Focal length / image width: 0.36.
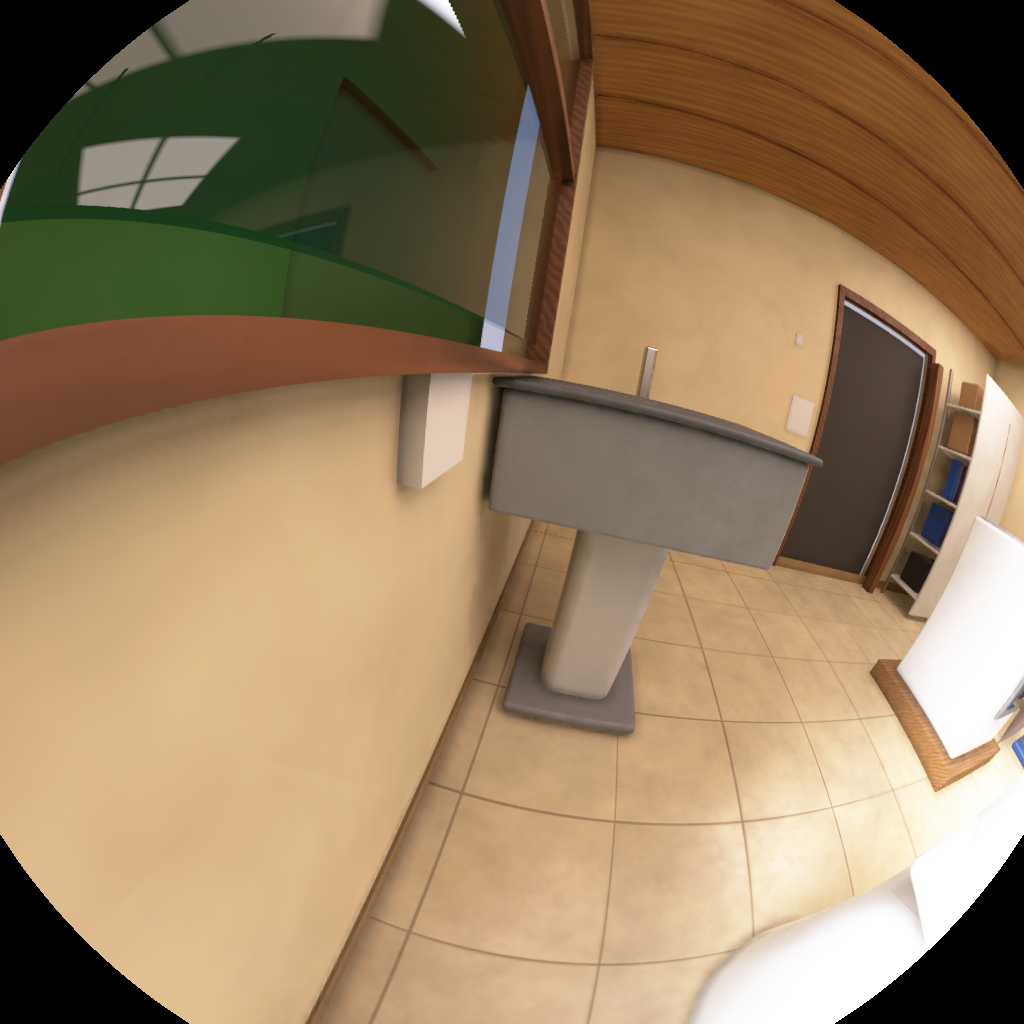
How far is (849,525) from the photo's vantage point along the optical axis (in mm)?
2103

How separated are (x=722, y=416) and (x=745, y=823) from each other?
2.21m

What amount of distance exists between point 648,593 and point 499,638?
2.216 feet

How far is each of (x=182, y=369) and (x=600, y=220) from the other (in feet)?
8.37

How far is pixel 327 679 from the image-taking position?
29.0cm

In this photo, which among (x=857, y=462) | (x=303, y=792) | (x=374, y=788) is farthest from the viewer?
(x=857, y=462)

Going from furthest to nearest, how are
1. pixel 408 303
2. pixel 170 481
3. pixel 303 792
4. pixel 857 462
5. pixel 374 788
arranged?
1. pixel 857 462
2. pixel 408 303
3. pixel 374 788
4. pixel 303 792
5. pixel 170 481

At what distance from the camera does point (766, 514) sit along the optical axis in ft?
2.08

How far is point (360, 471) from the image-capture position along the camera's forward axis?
29.7cm

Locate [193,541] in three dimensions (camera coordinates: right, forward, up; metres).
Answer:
(-0.165, 0.138, -0.015)

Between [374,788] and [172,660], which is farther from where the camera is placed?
[374,788]

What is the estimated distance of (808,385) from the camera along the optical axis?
5.942 feet

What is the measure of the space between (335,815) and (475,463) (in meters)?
0.61

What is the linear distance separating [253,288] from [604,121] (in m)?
2.43

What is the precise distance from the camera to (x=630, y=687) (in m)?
1.12

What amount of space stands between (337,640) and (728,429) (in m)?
0.69

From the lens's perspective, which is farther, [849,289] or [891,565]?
[891,565]

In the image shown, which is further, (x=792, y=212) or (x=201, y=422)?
(x=792, y=212)

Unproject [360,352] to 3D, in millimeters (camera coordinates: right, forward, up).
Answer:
(-85, 179, 89)

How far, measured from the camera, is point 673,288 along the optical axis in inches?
72.03

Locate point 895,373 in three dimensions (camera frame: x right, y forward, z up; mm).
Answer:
(3038, 1572, 1097)

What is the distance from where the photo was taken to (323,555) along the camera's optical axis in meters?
0.27

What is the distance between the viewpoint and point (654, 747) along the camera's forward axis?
93.6 cm
